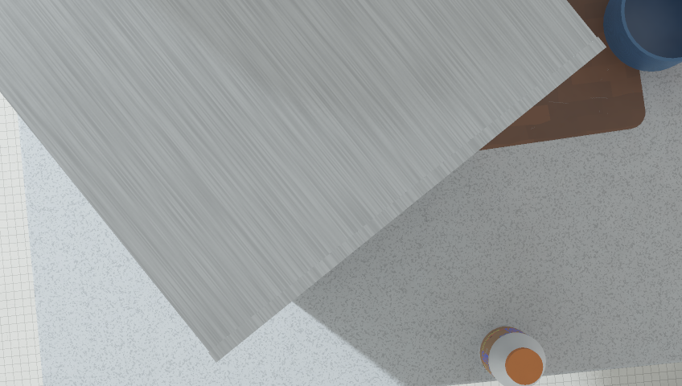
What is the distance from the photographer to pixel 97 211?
2.018ft

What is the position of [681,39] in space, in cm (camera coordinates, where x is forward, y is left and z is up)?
(127.1, -31.9, 14.4)

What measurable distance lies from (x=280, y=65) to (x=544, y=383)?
1.63 meters

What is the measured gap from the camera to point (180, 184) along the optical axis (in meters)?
0.62

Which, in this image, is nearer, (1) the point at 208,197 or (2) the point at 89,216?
(1) the point at 208,197

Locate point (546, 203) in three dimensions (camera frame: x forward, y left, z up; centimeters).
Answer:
(127.2, -19.3, -0.9)

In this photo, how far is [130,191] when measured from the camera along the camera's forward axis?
0.61 m

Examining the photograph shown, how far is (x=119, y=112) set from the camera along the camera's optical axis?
0.62 metres

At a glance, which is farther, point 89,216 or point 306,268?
point 89,216

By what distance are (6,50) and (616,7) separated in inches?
28.66

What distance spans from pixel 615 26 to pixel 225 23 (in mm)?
680

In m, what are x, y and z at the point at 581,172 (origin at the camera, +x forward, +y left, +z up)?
(1.272, -0.225, 0.019)

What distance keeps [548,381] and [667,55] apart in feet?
3.26

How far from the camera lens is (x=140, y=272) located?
4.162ft

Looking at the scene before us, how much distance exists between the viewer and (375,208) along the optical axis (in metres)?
0.62

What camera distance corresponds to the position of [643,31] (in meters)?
1.27

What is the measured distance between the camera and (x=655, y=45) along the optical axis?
4.168ft

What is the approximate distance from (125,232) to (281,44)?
0.11 meters

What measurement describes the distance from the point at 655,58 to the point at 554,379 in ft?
3.48

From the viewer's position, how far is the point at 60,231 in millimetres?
1269
